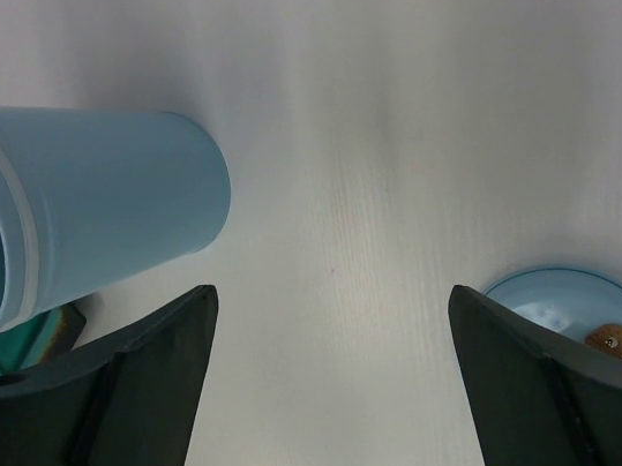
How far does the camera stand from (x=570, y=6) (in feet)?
0.709

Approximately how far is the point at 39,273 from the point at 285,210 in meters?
0.149

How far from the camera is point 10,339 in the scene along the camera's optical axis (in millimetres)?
443

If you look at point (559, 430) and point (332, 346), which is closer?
point (559, 430)

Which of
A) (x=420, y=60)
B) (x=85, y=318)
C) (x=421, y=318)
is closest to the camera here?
(x=420, y=60)

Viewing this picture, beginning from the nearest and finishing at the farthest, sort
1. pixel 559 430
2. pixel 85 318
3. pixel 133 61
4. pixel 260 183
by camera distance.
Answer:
pixel 559 430 → pixel 260 183 → pixel 133 61 → pixel 85 318

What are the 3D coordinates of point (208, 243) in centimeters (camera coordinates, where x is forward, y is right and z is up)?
(33.4, -7.5, -0.8)

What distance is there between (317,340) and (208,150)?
5.91 inches

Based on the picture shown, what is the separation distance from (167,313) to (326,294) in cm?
19.4

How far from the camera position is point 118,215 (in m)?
0.234

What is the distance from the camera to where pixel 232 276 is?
1.096 ft

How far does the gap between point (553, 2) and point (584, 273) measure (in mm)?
141

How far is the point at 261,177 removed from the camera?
307mm

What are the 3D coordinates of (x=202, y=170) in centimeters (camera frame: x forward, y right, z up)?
(29.6, -7.0, 4.0)

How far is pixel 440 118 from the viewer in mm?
252

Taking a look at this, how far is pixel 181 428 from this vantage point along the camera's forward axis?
0.119m

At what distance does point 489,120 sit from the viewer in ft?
0.794

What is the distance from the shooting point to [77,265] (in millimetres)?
217

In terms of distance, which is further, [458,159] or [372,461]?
[372,461]

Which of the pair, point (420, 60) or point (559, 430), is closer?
point (559, 430)

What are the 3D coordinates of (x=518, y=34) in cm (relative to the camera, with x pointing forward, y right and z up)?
(22.8, 10.8, 10.3)

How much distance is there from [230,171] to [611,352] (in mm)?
251

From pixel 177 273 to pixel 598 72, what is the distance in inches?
11.97
